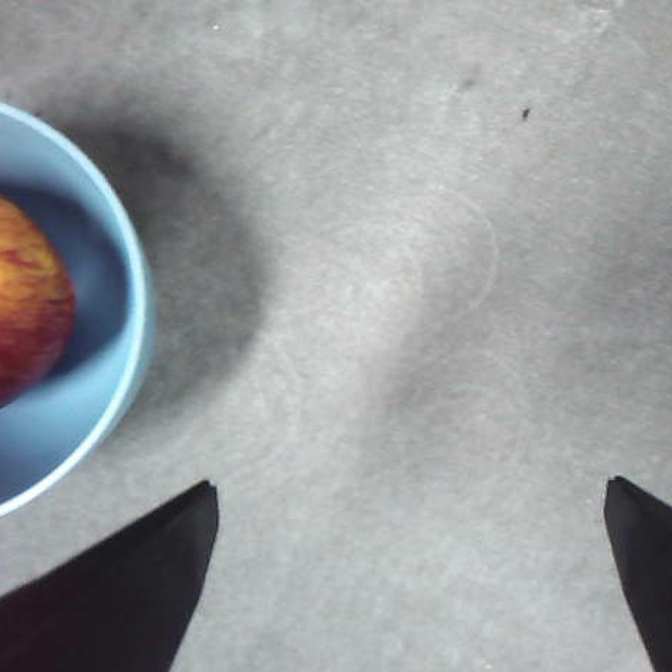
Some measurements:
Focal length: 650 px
(1) If you were moving the apple instead, would you move it right or left, as the camera sees it, to put it dead centre?
Solution: Right
(2) If you stood in front of the camera, facing it, which way, left or right, would you turn your head to look straight at the apple?
Solution: Right
